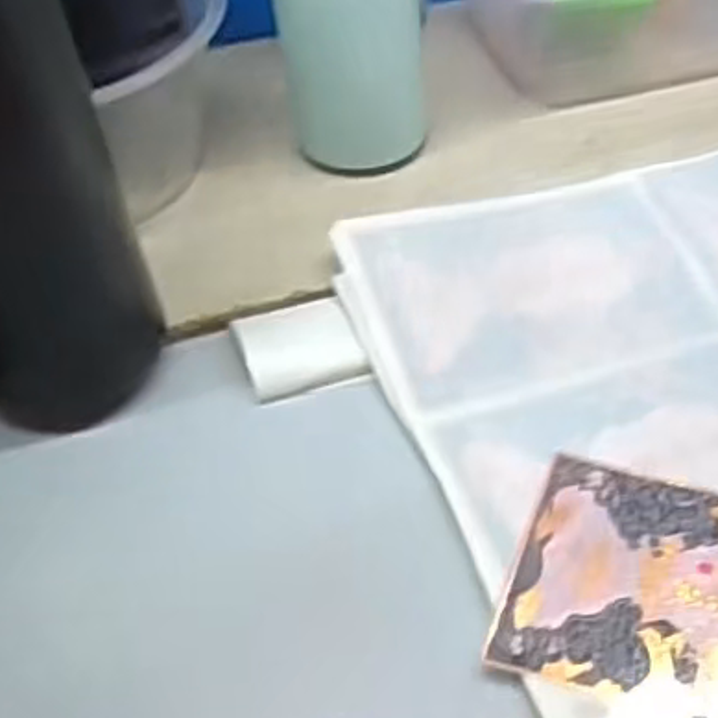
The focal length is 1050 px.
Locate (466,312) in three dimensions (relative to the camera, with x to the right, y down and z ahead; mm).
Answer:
(46, -18, 442)

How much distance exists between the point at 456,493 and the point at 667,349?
0.376 ft

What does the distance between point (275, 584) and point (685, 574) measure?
0.636 feet

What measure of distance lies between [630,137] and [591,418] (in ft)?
0.619

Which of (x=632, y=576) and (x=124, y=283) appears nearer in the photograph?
(x=632, y=576)

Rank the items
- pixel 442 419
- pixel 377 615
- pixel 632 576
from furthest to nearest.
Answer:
pixel 377 615 > pixel 442 419 > pixel 632 576

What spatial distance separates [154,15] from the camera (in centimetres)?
48.4

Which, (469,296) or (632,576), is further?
(469,296)

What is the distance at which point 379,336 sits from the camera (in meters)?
0.435

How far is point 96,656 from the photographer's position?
0.447 meters

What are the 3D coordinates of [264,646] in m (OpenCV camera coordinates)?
(-0.042, 0.130, 0.467)

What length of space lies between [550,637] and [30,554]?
0.718 feet

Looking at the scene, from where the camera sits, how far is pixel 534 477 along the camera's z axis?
384 millimetres

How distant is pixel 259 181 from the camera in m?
0.518

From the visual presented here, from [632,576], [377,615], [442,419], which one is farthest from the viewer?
[377,615]

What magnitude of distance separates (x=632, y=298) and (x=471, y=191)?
10.5cm

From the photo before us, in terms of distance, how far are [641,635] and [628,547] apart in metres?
0.036

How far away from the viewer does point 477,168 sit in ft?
1.704

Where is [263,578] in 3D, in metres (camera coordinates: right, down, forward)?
(-0.042, 0.099, 0.468)

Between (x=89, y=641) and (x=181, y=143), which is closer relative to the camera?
(x=89, y=641)

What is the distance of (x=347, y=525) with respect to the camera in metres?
0.471

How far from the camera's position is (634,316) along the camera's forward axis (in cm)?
43.8

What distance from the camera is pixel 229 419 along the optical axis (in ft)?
1.517
